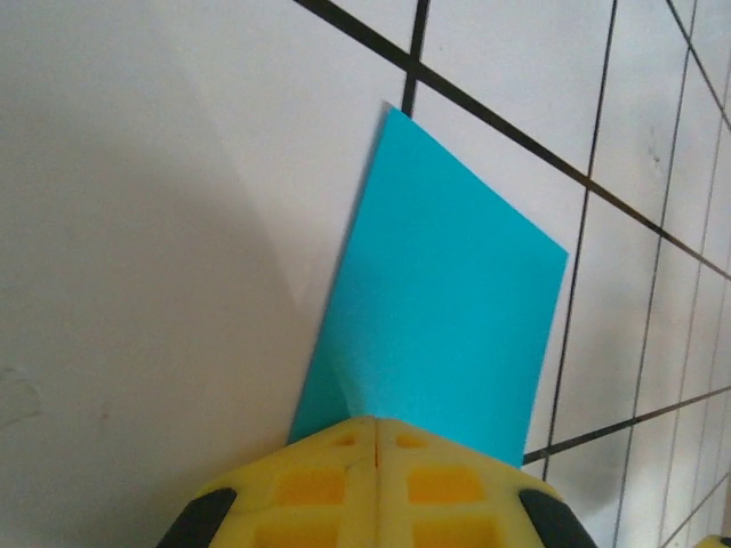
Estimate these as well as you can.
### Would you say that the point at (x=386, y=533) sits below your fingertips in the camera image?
yes

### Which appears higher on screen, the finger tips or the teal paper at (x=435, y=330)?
the teal paper at (x=435, y=330)

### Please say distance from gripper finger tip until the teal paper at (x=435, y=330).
3.2 cm

